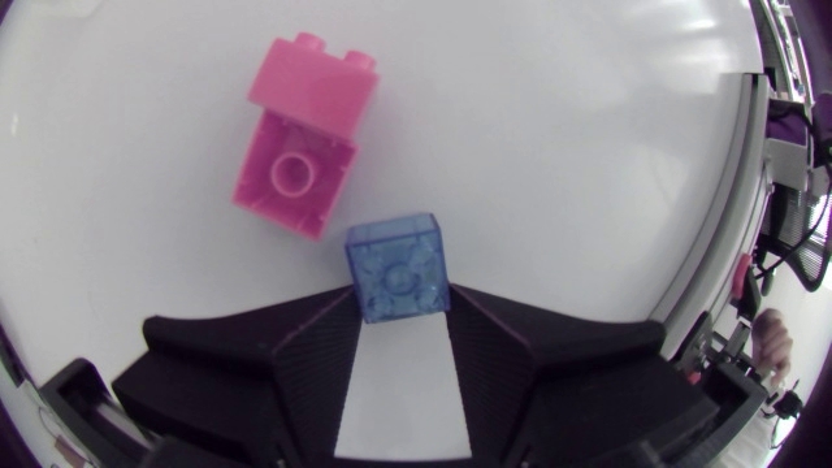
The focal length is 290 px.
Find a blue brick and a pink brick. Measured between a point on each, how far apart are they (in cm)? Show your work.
Blue brick: pixel (398, 267), depth ~ 9.5 cm
Pink brick: pixel (302, 156), depth ~ 8.1 cm
Gap in the image plane ~ 4.4 cm
Depth gap = 9.5 - 8.1 = 1.4 cm
Distance = sqrt(gap in the image plane**2 + depth gap**2) = sqrt(4.4**2 + 1.4**2) = 4.6 cm
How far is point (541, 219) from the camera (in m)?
0.12
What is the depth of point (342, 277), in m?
0.11
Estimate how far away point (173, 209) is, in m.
0.10
